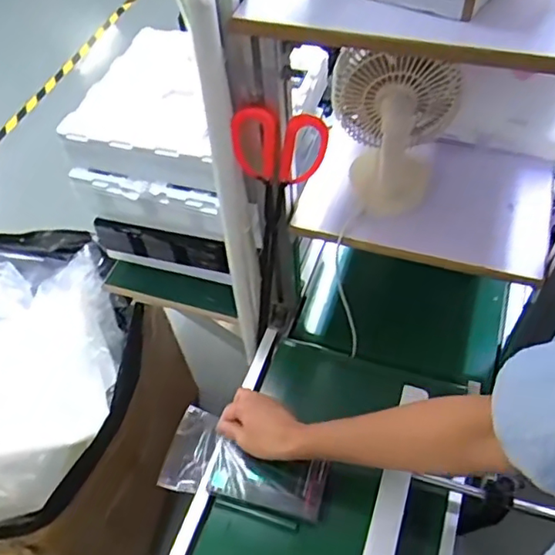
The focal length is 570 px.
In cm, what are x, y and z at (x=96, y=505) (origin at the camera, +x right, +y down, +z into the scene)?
(-36.3, 45.7, 115.3)

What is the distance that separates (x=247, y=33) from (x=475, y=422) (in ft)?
1.352

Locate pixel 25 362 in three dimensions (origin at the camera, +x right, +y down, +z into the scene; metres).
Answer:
(-0.460, 0.155, 1.046)

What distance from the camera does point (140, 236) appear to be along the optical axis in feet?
2.953

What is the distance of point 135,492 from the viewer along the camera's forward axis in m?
1.238

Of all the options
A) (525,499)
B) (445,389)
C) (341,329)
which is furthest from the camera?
(341,329)

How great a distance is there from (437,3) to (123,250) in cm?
60.7

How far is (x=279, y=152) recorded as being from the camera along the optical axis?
629mm

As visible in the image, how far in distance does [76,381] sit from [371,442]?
64.6 centimetres

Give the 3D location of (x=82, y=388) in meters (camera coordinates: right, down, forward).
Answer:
(-0.351, 0.200, 1.032)

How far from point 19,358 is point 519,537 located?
0.910 metres

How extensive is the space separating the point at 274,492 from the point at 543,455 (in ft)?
1.091

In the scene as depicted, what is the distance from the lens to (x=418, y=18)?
519 millimetres

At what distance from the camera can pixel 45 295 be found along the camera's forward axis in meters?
1.160

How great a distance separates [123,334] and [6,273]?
27.4 cm

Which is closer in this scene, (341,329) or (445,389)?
(445,389)

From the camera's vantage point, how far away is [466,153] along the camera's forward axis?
756mm

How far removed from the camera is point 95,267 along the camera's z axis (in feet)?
3.754

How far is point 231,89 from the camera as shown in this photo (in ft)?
1.872

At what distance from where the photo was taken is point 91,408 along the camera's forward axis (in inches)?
39.65

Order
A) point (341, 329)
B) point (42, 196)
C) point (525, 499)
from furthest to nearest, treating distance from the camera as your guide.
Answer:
point (42, 196) → point (341, 329) → point (525, 499)

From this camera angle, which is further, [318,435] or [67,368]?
[67,368]

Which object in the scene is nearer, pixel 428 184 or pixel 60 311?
pixel 428 184
